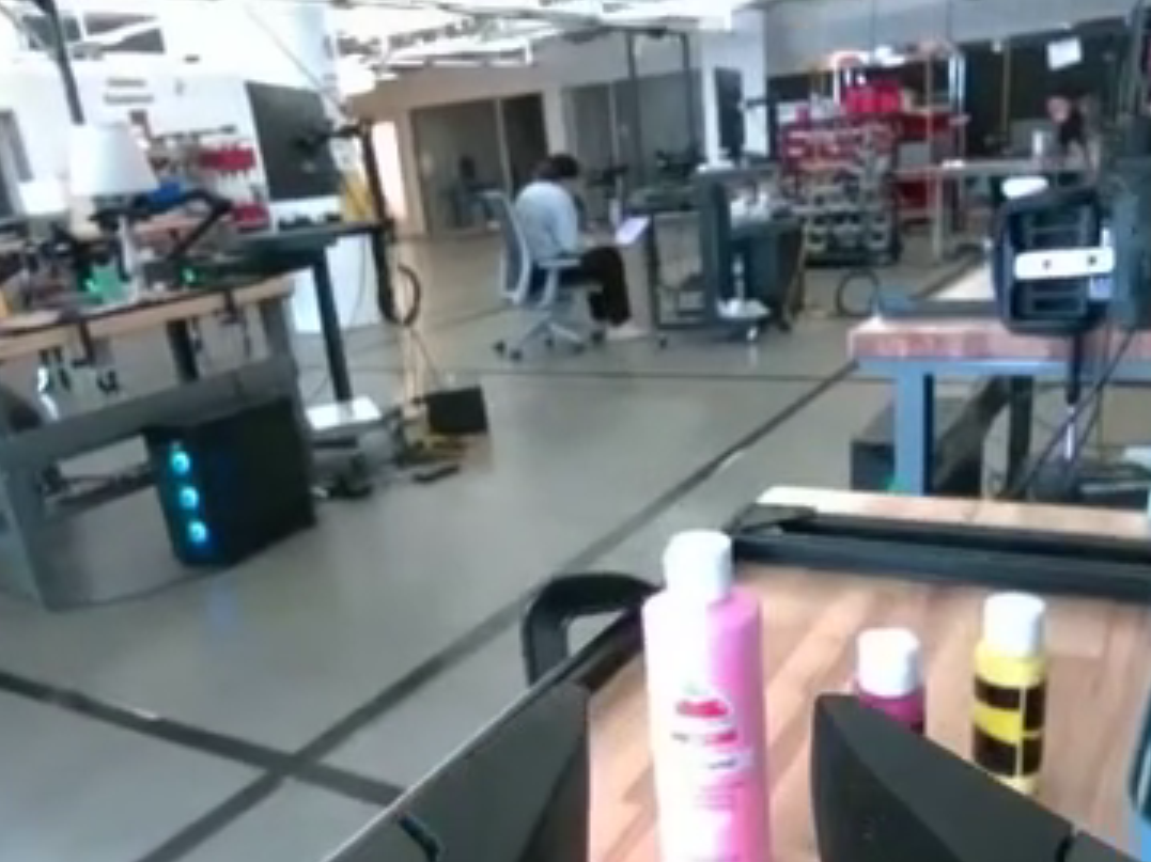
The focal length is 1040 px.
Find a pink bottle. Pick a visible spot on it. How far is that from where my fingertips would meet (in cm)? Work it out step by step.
Where the fingertips would meet: at (705, 757), depth: about 11.0 cm
Pink bottle: at (706, 674), depth: about 42.4 cm
Forward = object depth - fingertip depth = 42.4 - 11.0 = 31.4 cm
Right of the fingertips: about 3.0 cm
Down from the fingertips: about 2.1 cm
Straight-line distance = sqrt(forward^2 + right^2 + down^2) = sqrt(31.4^2 + 3.0^2 + 2.1^2) = 31.6 cm
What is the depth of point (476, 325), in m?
5.961
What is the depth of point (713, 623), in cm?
42.2
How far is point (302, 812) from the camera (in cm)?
208.1
